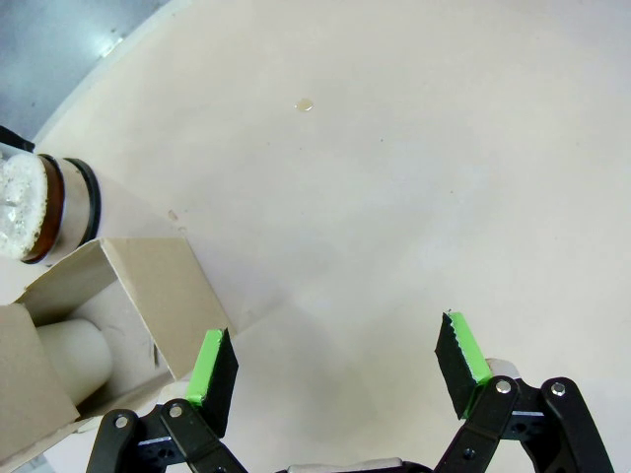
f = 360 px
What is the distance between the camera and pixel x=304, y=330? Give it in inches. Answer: Roughly 9.4 inches.
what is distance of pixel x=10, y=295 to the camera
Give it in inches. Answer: Roughly 11.3 inches.
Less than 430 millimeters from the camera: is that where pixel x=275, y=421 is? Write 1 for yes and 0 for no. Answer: 1
